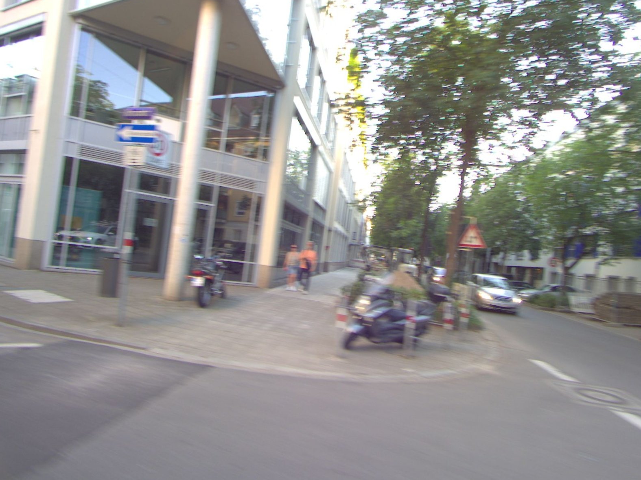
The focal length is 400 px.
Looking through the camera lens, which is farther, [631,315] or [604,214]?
[604,214]

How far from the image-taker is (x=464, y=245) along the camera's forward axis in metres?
12.7

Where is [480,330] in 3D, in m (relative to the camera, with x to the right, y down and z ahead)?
(4.60, 2.50, 11.31)

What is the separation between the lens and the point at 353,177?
141 ft

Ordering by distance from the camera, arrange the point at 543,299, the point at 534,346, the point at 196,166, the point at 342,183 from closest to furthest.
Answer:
the point at 196,166, the point at 534,346, the point at 543,299, the point at 342,183

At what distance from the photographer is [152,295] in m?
8.96

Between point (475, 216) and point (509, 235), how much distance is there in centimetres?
893

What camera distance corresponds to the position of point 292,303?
10654mm

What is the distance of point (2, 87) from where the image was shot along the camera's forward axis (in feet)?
40.4

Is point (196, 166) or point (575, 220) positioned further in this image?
point (575, 220)

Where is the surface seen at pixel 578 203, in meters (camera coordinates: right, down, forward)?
(14.92, -2.06, 22.85)

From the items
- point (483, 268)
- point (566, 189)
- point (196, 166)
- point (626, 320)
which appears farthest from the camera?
point (483, 268)

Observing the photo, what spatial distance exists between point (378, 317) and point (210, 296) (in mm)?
3951

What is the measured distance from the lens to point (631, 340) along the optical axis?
1348cm

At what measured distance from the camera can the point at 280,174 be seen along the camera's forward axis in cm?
1346

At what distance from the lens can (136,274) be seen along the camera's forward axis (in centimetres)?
1181

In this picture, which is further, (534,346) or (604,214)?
(604,214)

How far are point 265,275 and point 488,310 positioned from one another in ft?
35.0

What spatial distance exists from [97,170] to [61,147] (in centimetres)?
97

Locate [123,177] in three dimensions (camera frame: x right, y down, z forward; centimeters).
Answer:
(-562, -171, 1169)

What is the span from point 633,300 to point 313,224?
16.0m

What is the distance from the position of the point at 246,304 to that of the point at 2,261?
7.49 meters

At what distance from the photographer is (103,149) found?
11.4 meters
